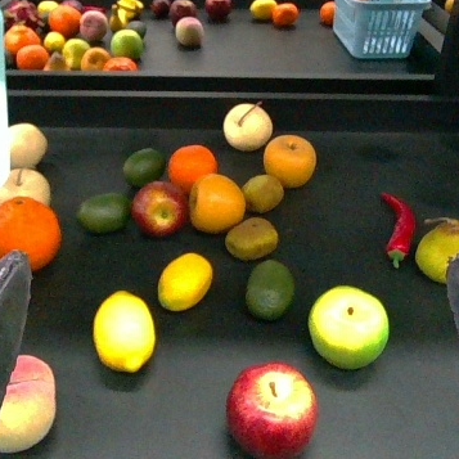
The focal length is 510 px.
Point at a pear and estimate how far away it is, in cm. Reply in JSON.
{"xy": [444, 248], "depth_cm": 65.1}
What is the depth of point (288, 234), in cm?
74.1
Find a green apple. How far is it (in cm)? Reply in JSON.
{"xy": [347, 325], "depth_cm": 53.9}
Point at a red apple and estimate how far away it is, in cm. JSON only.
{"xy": [273, 409], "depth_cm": 45.0}
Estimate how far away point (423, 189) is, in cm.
83.1
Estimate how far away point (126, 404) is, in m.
0.520
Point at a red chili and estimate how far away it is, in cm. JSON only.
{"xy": [399, 226], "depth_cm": 72.9}
